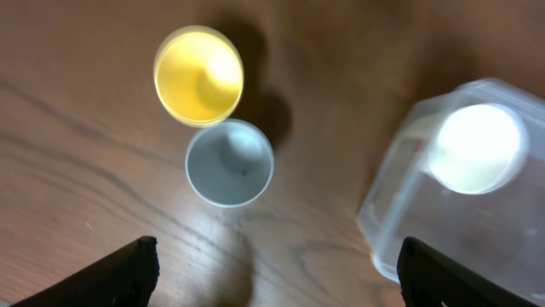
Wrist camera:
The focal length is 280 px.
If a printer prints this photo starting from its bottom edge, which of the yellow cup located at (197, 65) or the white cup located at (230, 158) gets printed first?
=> The white cup.
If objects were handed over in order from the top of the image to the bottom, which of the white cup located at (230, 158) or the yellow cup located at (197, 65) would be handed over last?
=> The white cup.
